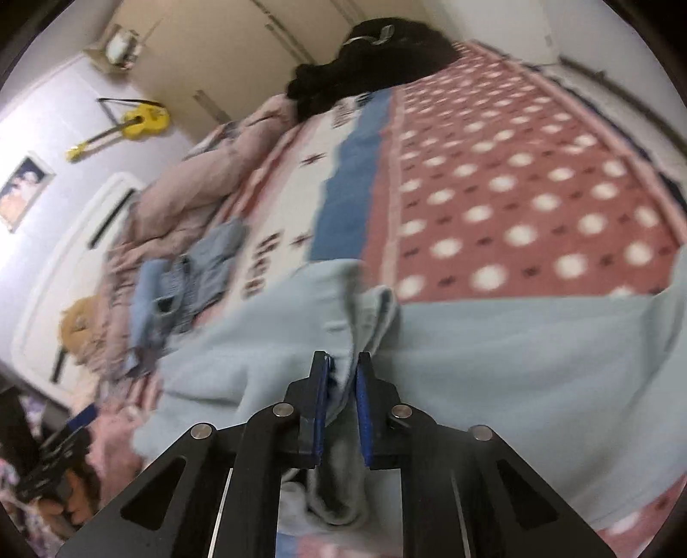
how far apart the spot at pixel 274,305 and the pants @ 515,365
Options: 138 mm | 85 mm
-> 138 mm
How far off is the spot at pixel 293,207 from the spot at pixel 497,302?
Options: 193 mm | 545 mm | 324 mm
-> 324 mm
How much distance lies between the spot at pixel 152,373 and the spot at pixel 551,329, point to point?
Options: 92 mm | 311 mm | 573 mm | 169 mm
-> 573 mm
